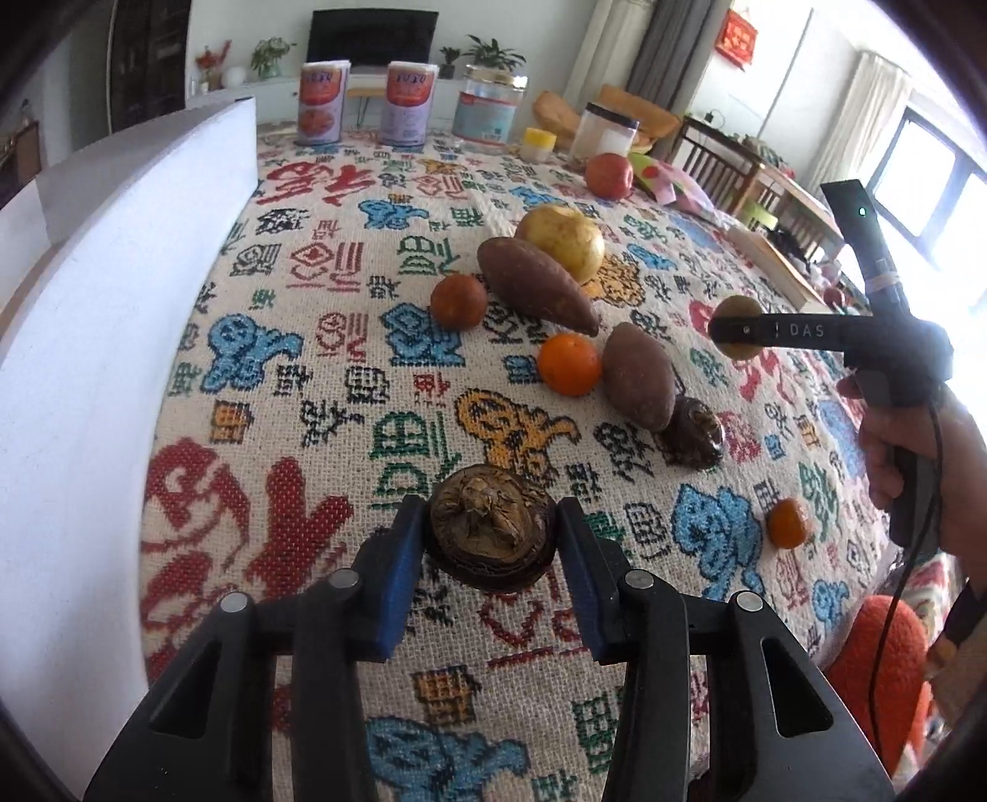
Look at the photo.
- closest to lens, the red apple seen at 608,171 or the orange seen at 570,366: the orange
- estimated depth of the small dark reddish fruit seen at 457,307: 19.9 cm
